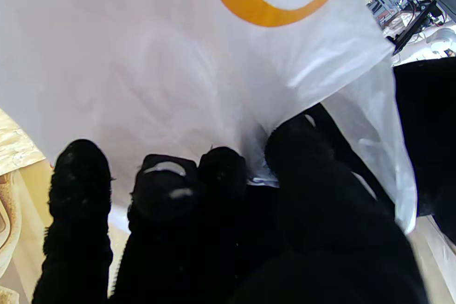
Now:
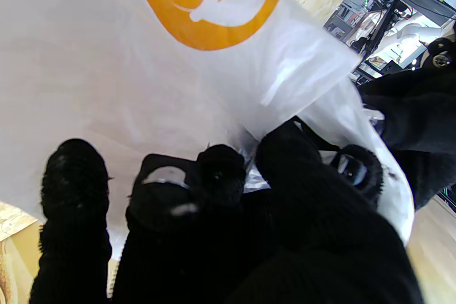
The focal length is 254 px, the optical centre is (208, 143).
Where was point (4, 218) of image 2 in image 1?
[17, 150]
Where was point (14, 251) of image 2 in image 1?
[21, 183]
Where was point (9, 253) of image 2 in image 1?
[16, 184]
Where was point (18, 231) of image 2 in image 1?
[27, 165]
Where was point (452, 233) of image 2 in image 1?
[428, 240]
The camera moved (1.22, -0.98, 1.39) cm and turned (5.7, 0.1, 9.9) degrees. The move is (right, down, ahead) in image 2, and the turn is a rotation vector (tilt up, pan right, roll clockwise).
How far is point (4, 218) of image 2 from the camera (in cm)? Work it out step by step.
In image 1: (17, 150)
Lens distortion: small
Corrected for the turn = (17, 150) rotated by (-5.7, -0.1, -9.9) degrees = (20, 209)
Shift in x = 20 − 4 = 16 px
Pixels from centre = 20 − 208 = -188 px
Depth = (focal length × move right − pixels from centre × move ahead) ÷ shift = (254 × 1.22 − (-188) × 1.39) ÷ 16 = (309.88 − (-261.32)) ÷ 16 = 571.2 ÷ 16 = 35.7 cm
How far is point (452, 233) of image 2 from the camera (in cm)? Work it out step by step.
In image 1: (428, 240)
Lens distortion: small
Corrected for the turn = (428, 240) rotated by (-5.7, -0.1, -9.9) degrees = (451, 228)
Shift in y = 228 − 233 = -5 px, too small to triangulate
Depth ≈ 78.6 cm
